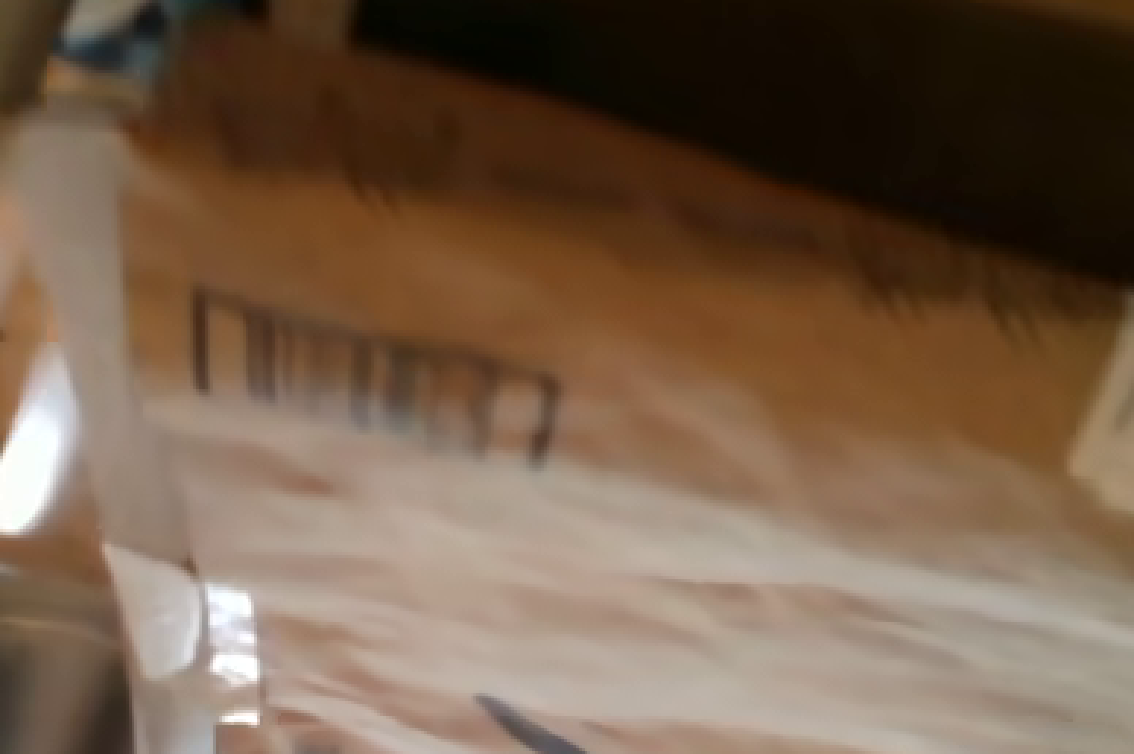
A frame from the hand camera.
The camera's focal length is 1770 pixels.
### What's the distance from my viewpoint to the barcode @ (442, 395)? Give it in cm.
36.9 centimeters

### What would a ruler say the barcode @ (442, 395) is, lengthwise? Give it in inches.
3.1 inches

